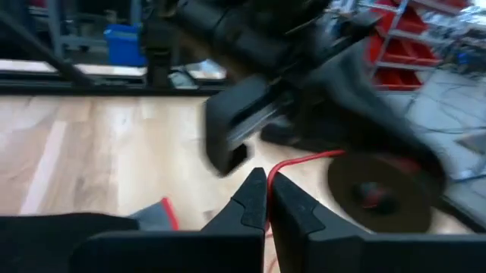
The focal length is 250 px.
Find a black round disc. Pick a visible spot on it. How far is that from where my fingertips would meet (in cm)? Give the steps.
Where the fingertips would meet: pixel (268, 179), depth ≈ 10.9 cm
Black round disc: pixel (357, 169), depth ≈ 15.0 cm
Forward = object depth − fingertip depth = 15.0 − 10.9 = 4.1 cm
Right of the fingertips ≈ 5.9 cm
Down from the fingertips ≈ 0.1 cm
Straight-line distance = √(forward² + right² + down²) = √(4.1² + 5.9² + 0.1²) = 7.2 cm
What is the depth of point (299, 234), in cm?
6.4
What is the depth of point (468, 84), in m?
4.592
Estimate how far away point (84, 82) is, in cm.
45.8
